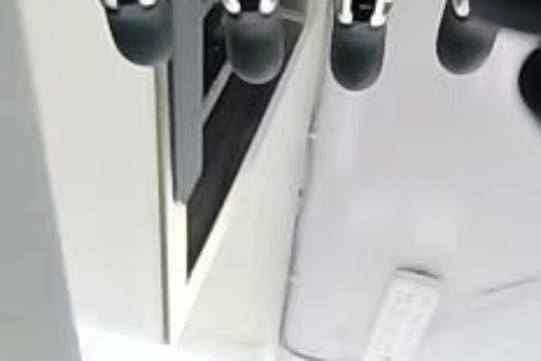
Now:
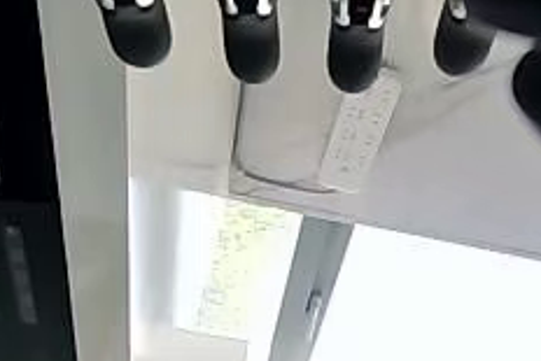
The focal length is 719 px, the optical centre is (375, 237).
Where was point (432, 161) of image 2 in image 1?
[475, 352]
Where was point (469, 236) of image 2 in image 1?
out of view
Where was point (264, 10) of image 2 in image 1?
on the gripper
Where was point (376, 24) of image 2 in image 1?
on the gripper
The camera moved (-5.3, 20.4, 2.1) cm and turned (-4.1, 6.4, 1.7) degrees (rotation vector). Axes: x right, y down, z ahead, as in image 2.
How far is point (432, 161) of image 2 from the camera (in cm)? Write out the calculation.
Same point in image 1: (475, 352)
Lens distortion: small
Corrected for the turn = (475, 352) rotated by (4.1, -6.4, -1.7) degrees = (396, 297)
Shift in y = 297 - 161 = 136 px
Pixels from centre = 297 - 237 = 60 px
Depth = (focal length · move down - pixels from centre · move ahead) / shift = (719 · 20.4 - 60 · 2.1) / 136 = (14667.6 - 126) / 136 = 14541.6 / 136 = 106.9 cm
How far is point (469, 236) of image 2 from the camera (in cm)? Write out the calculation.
Same point in image 1: out of view, so can't triangulate
Depth ≈ 117.5 cm
